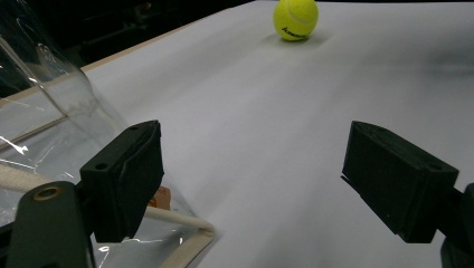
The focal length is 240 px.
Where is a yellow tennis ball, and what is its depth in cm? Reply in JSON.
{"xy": [296, 19], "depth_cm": 34.0}
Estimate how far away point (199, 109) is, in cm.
26.1
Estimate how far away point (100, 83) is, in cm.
34.8
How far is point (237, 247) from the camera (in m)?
0.140
